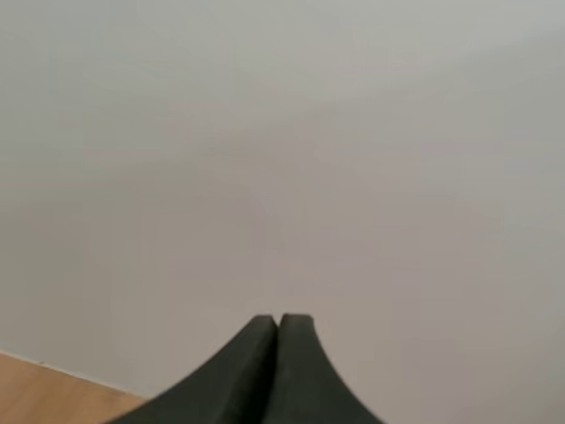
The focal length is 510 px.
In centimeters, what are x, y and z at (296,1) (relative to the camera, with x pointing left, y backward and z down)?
(-1.0, -34.7, -14.4)

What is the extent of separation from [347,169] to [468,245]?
0.117 meters

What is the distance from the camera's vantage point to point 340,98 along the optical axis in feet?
1.205

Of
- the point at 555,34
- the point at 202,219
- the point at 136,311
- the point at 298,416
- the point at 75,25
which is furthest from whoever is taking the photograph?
the point at 136,311

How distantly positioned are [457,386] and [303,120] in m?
0.273

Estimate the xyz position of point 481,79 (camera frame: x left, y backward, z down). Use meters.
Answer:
(-0.143, -0.352, -0.096)

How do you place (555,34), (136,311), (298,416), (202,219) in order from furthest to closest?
(136,311), (202,219), (555,34), (298,416)

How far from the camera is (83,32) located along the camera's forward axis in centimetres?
37.1

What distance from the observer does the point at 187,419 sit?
0.068 meters

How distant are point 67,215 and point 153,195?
0.073 metres

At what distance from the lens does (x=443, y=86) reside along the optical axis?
1.170ft

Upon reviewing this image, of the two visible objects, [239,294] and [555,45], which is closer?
[555,45]

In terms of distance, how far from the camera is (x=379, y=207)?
1.292 feet

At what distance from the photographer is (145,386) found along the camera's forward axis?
0.477 meters

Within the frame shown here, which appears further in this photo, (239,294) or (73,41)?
(239,294)

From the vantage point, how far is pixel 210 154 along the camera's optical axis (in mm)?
393

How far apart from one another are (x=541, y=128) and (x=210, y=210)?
261 mm

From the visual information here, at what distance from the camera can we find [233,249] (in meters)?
0.420

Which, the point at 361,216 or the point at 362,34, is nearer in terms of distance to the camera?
the point at 362,34

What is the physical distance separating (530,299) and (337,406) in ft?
1.285

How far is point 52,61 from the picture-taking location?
0.381 meters

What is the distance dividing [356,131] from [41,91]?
0.233m

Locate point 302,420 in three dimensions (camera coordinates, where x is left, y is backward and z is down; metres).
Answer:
(-0.003, -0.069, 0.028)
